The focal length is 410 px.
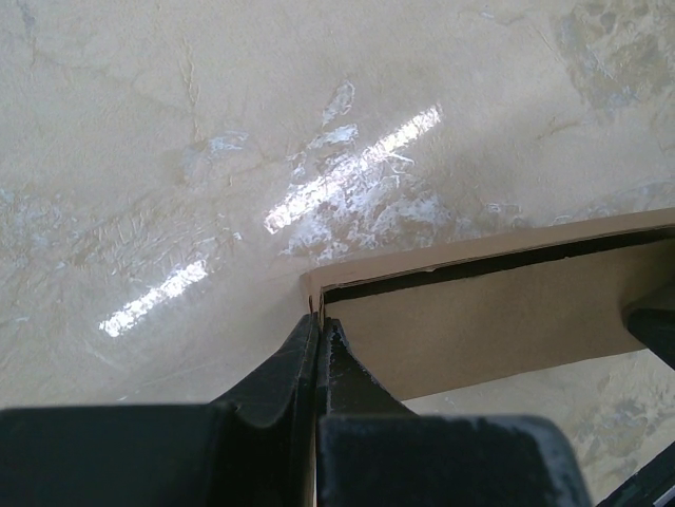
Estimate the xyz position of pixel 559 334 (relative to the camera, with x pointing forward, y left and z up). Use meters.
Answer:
(0.190, -0.100, -0.036)

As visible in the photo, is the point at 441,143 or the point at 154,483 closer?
the point at 154,483

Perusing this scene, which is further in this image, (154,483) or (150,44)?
(150,44)

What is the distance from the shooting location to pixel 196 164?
0.251m

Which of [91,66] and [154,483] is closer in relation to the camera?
[154,483]

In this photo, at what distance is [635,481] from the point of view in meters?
0.291

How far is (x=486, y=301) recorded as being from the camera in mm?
184

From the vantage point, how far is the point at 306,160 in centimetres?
25.9

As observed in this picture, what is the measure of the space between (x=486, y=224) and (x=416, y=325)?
122mm

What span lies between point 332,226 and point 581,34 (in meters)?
0.219

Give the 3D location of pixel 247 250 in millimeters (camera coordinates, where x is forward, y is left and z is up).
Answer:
(255, 60, 4)

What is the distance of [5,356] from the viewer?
23.8cm

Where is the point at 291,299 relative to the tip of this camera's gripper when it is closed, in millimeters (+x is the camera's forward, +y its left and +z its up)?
(110, 25, -2)

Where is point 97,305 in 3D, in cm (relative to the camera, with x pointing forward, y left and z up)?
(24.4, 14.8, -2.9)

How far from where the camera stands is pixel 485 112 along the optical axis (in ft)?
0.897

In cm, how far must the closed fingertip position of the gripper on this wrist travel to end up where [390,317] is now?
4.5

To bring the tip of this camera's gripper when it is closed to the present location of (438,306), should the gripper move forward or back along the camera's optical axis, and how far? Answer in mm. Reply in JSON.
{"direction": "forward", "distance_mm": 35}

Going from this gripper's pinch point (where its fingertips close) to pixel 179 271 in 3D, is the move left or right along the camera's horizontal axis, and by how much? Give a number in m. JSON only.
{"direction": "left", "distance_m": 0.092}

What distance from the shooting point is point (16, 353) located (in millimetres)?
239

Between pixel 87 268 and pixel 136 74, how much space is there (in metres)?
0.121

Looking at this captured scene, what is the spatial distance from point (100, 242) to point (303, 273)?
12.3cm

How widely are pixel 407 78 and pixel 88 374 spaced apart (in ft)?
0.888

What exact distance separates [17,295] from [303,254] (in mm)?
169

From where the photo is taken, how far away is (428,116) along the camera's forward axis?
0.269 metres

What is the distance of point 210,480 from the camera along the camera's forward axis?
0.034 metres
